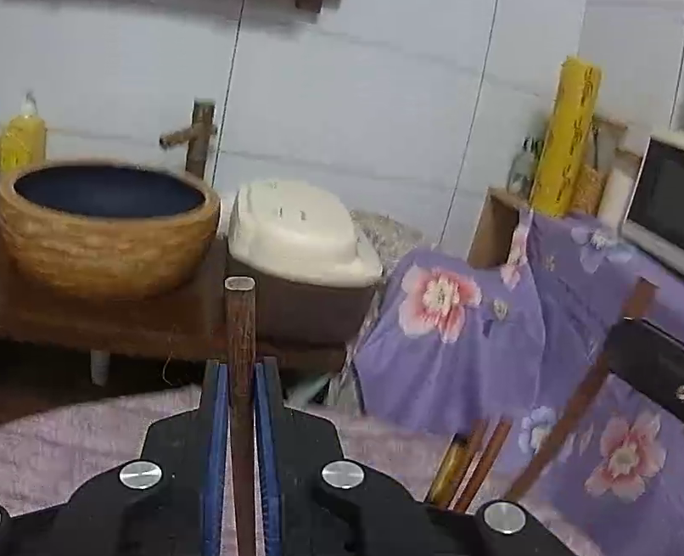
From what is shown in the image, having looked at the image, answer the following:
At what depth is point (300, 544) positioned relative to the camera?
0.072 metres

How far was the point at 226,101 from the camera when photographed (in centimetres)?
104.8

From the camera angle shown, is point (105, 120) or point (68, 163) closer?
point (68, 163)

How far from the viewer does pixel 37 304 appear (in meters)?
0.688

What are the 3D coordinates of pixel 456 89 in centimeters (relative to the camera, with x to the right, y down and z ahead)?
(29.2, -44.6, 118.8)

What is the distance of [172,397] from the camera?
1.948 ft

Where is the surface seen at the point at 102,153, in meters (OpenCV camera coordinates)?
(-0.510, -0.268, 1.011)

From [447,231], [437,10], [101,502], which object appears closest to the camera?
[101,502]

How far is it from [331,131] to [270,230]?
20.71 inches

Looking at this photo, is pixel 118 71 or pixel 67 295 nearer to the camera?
pixel 67 295

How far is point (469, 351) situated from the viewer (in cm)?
83.9

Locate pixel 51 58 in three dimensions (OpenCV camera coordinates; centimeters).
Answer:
(-59.1, -45.8, 89.0)

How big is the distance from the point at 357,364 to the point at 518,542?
2.488 feet

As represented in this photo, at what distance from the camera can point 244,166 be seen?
3.681ft

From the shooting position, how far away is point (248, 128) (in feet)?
3.571

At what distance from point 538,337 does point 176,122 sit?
2.847ft

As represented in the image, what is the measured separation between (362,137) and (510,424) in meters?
0.984

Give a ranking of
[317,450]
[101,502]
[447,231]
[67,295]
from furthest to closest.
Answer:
[447,231], [67,295], [317,450], [101,502]

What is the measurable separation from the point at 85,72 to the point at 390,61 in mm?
677

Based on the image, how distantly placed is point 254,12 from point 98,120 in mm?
407

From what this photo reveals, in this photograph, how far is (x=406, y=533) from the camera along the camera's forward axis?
7.1 cm

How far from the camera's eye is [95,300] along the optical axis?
0.737 metres

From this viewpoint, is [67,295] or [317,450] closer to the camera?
[317,450]
